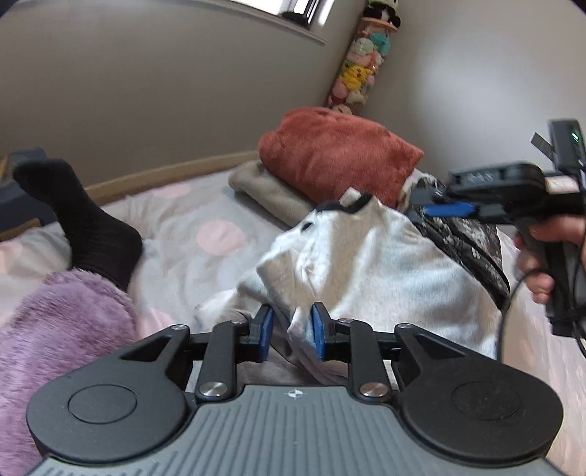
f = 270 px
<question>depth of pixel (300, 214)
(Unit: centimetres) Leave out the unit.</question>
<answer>43.3</answer>
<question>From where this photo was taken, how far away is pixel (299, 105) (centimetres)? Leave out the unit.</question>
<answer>166.3</answer>
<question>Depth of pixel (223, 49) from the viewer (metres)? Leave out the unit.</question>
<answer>0.997</answer>
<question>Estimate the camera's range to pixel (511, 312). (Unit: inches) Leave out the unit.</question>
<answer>19.8</answer>
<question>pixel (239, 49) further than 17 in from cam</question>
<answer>yes</answer>
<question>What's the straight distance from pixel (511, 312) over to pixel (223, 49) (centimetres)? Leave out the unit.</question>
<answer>145.8</answer>
